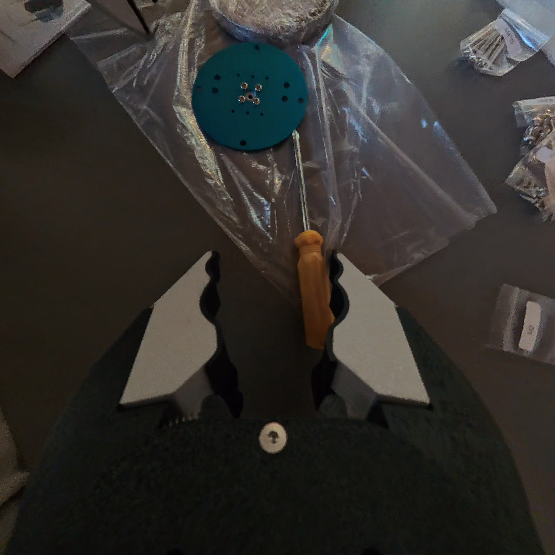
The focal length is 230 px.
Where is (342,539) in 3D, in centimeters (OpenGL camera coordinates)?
(1.0, -4.2, -3.8)

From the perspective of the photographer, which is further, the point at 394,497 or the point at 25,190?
the point at 25,190

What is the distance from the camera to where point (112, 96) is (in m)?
0.166

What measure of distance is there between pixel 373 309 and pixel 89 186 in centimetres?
19.2

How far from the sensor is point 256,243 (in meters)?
0.153

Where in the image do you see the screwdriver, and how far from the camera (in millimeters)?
(313, 288), 132 millimeters

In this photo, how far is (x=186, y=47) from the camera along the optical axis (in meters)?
0.172

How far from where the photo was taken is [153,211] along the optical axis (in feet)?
0.510

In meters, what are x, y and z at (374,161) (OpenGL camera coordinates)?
(0.067, 0.080, -0.162)

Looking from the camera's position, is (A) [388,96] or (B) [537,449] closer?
(B) [537,449]

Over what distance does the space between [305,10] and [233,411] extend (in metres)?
0.274

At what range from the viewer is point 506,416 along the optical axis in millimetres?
139

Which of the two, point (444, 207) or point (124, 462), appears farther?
point (444, 207)

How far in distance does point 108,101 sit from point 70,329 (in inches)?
6.27

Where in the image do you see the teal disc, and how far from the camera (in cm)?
(249,96), 16.3 cm

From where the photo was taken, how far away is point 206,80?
0.164 metres

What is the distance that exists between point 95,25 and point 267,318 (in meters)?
0.252

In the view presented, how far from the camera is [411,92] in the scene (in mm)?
169

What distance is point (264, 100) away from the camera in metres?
0.163
